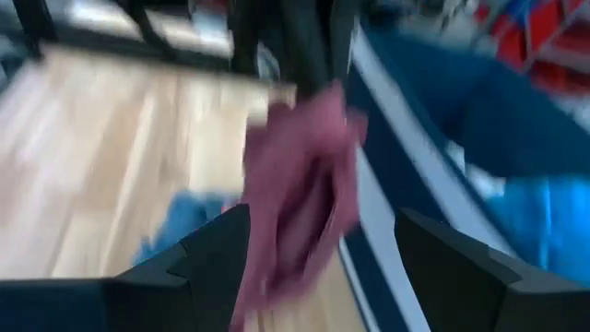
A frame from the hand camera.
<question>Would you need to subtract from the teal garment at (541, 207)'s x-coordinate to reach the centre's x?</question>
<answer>yes</answer>
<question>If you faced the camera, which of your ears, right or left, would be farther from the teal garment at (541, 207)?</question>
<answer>right</answer>
